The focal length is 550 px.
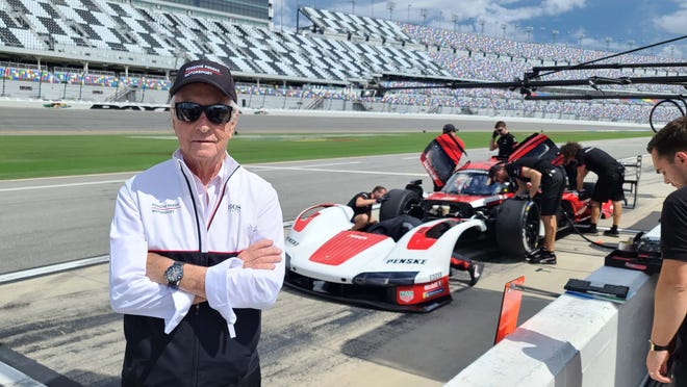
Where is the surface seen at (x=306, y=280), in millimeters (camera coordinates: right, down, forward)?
(-383, 901, 5707)

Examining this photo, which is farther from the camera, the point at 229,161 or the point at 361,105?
the point at 361,105

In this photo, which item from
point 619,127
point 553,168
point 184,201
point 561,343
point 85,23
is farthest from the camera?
point 619,127

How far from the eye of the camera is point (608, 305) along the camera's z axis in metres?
3.19

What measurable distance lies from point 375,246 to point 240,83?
63.0m

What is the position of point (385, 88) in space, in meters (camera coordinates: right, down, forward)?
(0.50, -1.25, 6.56)

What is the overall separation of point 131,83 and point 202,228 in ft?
175

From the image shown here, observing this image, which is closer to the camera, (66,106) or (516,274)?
(516,274)

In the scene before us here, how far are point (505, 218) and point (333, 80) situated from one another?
235 feet

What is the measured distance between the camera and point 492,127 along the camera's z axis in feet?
183

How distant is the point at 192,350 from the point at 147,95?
173 feet

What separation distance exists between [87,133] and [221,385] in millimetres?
29380

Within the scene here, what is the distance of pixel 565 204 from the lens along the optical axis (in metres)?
8.65

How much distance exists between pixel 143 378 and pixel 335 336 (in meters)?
2.64

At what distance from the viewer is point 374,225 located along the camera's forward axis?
6543 mm

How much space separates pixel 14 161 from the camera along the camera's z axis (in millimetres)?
16297

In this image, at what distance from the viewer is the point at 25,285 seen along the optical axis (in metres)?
5.48

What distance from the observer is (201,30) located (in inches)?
2822

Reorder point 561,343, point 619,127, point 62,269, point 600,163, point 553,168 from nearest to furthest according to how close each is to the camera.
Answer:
1. point 561,343
2. point 62,269
3. point 553,168
4. point 600,163
5. point 619,127

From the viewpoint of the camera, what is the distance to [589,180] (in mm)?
16828

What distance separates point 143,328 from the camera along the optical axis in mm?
1987

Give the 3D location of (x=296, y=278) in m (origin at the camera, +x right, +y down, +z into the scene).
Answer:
(-0.50, 0.90, 5.82)

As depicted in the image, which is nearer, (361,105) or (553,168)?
(553,168)
